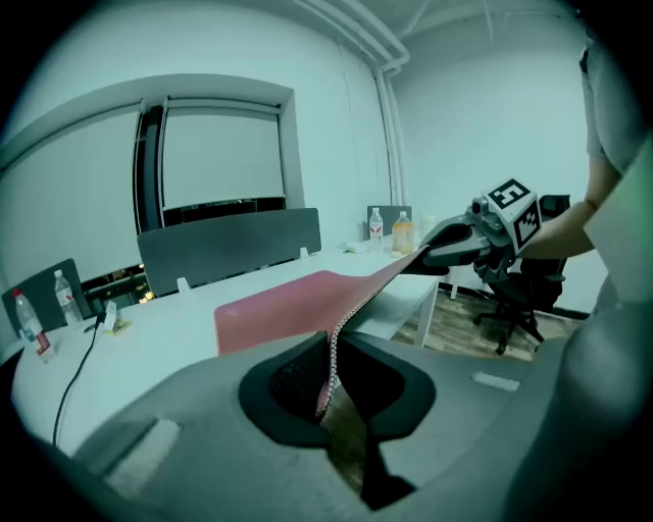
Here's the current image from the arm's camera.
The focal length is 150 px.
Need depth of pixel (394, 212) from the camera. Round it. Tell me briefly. The distance between the lens and pixel (394, 212) is 125cm.
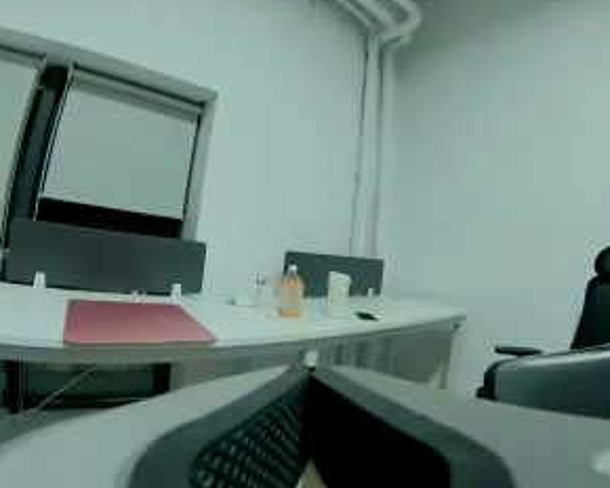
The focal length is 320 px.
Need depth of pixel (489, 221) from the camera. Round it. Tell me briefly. The distance between the lens and pixel (489, 221) is 166cm.
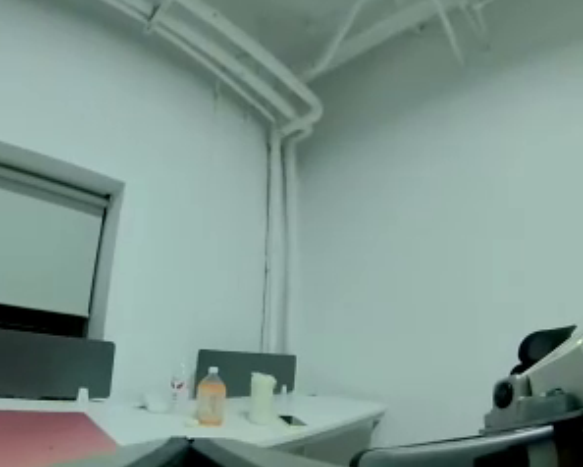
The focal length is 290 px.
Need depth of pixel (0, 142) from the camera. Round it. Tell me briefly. The distance between the lens and pixel (0, 142) is 81cm.
